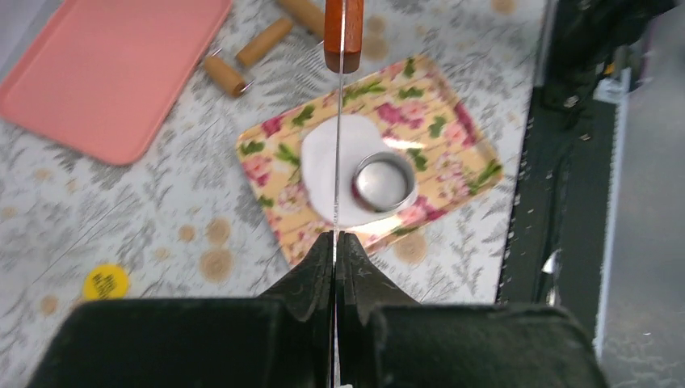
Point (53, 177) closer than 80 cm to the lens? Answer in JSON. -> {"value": true}
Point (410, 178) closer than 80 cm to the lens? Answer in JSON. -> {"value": true}
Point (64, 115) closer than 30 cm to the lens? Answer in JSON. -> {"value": false}
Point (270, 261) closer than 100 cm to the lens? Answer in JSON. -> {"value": true}
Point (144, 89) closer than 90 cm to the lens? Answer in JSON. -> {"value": true}
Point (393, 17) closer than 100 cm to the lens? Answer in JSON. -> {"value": true}
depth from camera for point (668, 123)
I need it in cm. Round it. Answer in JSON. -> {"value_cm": 48}
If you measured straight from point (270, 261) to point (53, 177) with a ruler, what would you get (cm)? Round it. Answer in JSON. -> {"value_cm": 30}
